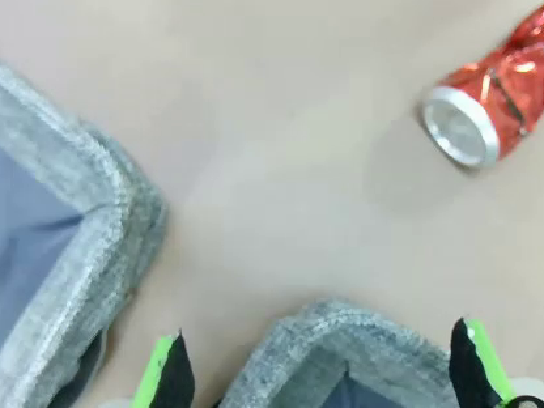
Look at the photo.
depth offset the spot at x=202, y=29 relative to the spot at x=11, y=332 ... 1.5 in
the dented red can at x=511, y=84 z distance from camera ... 8.9 in
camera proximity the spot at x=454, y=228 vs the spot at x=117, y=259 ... the spot at x=117, y=259
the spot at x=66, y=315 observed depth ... 6.5 in
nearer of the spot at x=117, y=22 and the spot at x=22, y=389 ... the spot at x=22, y=389
